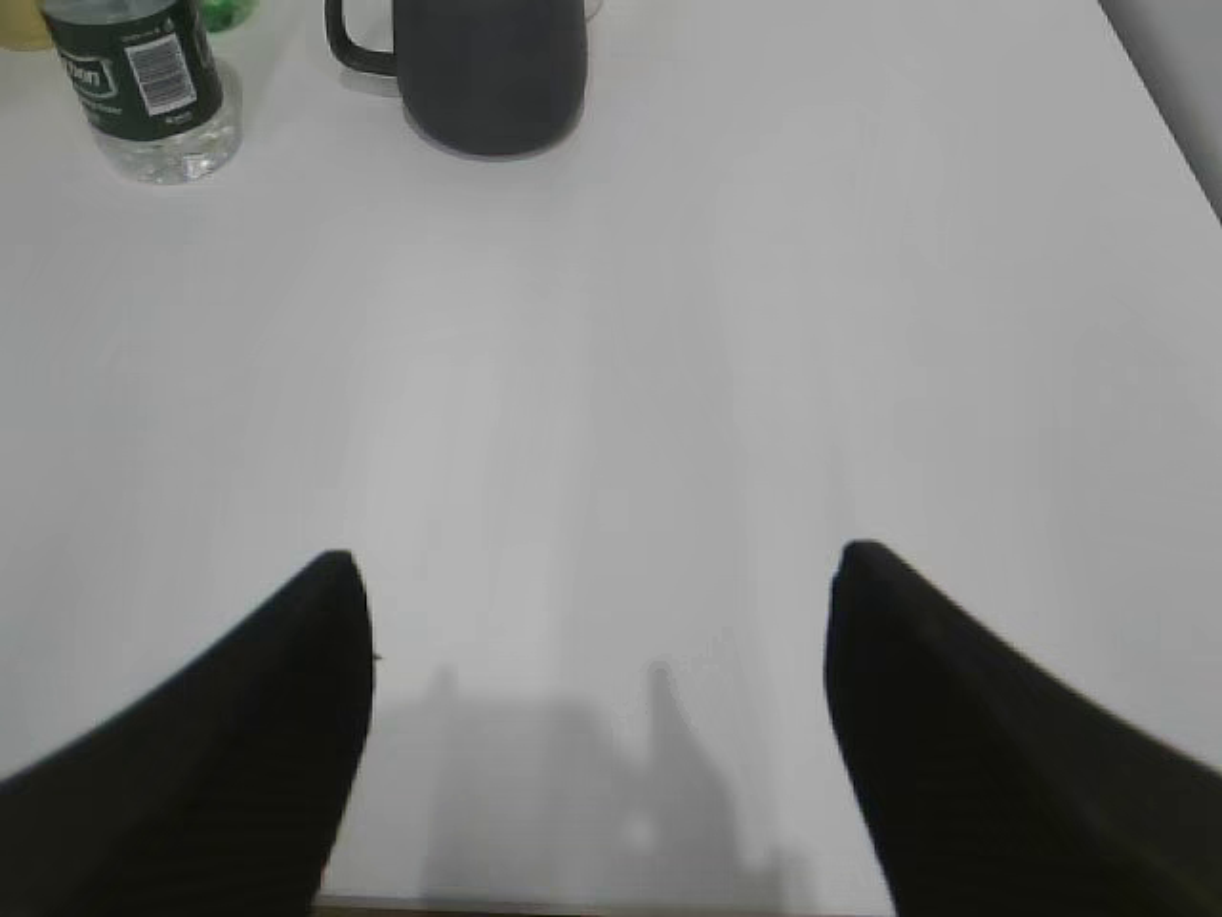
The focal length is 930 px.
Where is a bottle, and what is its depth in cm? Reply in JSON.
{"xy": [159, 104], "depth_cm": 37.7}
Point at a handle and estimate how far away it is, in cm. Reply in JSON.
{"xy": [371, 62], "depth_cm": 44.0}
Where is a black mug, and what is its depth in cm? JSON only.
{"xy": [489, 71], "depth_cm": 39.5}
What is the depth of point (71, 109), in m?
0.438
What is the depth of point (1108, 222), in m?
0.432
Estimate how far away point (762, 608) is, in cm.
31.1
